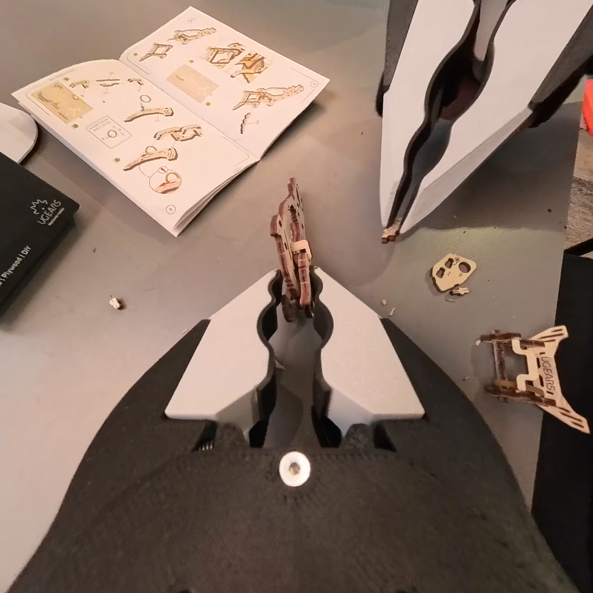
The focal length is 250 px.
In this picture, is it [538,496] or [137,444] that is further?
[538,496]

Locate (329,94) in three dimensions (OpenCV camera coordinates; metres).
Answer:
(0.028, -0.173, 0.213)

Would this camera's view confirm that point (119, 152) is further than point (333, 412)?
Yes

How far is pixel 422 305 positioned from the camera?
164mm

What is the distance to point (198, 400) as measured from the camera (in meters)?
0.066

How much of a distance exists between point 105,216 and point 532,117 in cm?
24.4

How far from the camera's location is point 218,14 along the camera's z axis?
23.8 cm

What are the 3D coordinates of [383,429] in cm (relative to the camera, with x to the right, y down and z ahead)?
(2.1, 3.2, 6.0)

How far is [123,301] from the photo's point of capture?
0.160 meters

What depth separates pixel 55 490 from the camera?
0.431ft

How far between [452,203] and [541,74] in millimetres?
96

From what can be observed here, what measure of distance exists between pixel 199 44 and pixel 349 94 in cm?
13.9

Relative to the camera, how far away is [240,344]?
8.3cm

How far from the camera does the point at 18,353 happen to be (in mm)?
150

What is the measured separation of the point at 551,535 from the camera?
13.2cm

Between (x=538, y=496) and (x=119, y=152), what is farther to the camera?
(x=119, y=152)

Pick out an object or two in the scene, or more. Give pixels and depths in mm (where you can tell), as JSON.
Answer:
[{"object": "small wooden plate", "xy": [451, 272], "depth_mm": 166}, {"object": "long wooden model assembly", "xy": [293, 237]}, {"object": "open instruction booklet", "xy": [166, 115], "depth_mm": 192}, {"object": "black box", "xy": [29, 231], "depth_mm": 148}, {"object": "grey table", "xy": [160, 321], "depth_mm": 157}, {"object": "built wooden stand", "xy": [526, 372]}]

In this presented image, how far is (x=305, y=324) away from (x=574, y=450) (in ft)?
0.559
